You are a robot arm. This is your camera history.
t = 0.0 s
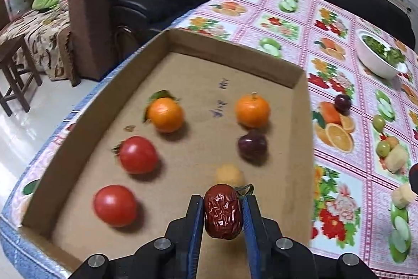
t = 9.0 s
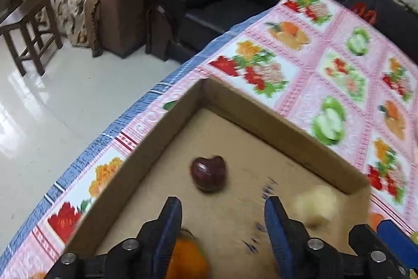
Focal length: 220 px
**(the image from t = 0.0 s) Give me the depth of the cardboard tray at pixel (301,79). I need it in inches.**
10.9

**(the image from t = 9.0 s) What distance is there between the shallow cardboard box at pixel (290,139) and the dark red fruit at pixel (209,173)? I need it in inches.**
3.4

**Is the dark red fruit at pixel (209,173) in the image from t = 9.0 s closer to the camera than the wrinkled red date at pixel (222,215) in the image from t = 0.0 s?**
nope

